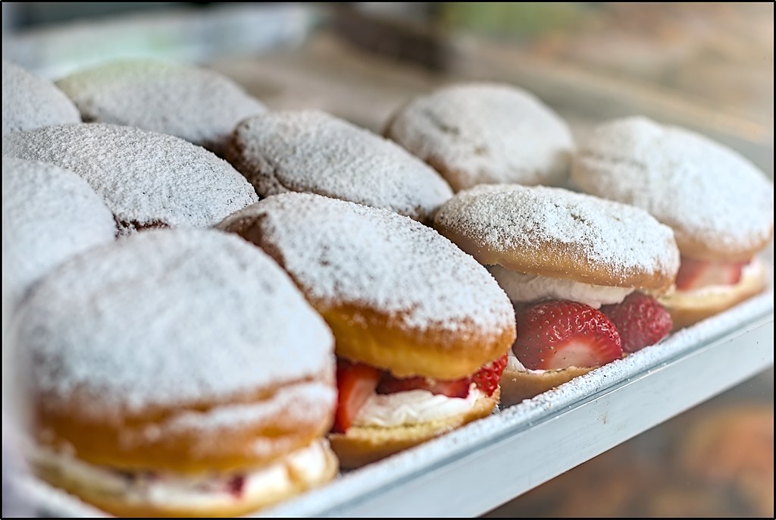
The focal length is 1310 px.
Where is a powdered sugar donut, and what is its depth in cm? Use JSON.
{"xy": [389, 317], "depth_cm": 38.3}
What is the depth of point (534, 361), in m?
0.443
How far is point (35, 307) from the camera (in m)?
0.355
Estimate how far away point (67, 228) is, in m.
0.382
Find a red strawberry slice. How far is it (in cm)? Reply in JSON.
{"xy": [564, 336], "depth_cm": 45.0}
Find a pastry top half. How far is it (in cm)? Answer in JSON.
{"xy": [176, 357], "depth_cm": 34.4}
